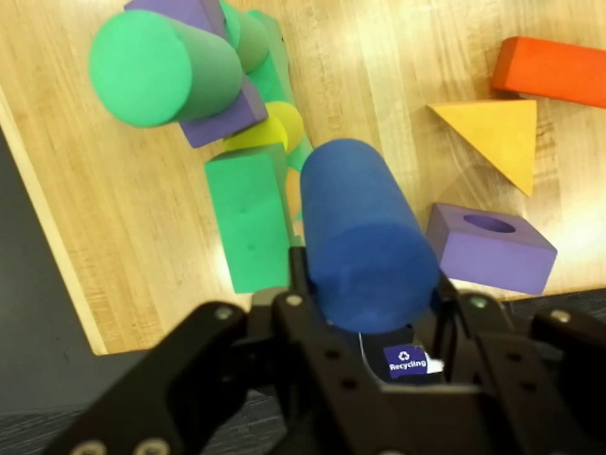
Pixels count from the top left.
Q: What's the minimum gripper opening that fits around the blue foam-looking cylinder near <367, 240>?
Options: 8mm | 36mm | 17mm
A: 36mm
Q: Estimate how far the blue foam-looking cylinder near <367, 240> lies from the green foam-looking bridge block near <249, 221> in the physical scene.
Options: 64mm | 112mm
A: 112mm
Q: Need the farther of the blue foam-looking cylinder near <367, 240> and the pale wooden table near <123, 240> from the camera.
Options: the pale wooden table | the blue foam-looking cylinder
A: the pale wooden table
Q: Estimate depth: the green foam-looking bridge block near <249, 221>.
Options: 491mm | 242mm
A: 242mm
